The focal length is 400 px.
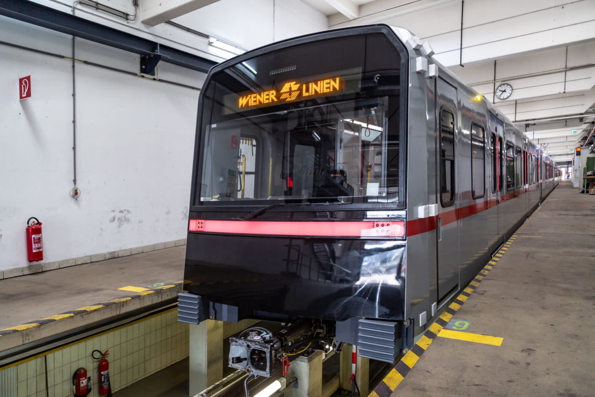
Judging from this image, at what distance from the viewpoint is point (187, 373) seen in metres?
6.32

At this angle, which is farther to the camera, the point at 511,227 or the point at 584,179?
the point at 584,179

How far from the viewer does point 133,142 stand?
729 centimetres

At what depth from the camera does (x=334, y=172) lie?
9.53 feet

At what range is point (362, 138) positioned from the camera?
281 centimetres

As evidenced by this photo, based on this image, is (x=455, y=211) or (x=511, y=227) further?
(x=511, y=227)

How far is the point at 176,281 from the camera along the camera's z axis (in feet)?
18.0

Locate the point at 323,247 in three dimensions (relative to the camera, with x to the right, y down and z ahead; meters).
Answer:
(0.19, 0.34, 2.79)

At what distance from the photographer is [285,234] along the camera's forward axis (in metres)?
2.93

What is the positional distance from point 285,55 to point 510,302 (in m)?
3.12

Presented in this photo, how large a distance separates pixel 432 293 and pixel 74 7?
6.51 meters

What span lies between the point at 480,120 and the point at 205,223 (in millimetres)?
3756

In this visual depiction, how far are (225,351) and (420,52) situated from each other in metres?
6.46

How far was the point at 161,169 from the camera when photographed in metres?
7.84

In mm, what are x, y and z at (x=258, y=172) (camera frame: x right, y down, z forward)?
(-316, -212, 3244)

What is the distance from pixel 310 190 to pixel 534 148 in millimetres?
13104

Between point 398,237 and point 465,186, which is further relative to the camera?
point 465,186

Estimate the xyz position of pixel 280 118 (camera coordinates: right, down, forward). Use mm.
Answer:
(-133, -642, 3166)

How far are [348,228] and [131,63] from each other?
20.5ft

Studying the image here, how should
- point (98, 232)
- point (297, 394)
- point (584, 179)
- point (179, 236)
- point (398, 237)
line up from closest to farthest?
point (398, 237)
point (297, 394)
point (98, 232)
point (179, 236)
point (584, 179)

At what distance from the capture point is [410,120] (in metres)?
2.72

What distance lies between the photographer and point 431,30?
9641 millimetres

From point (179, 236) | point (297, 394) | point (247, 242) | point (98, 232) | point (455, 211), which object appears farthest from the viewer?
point (179, 236)
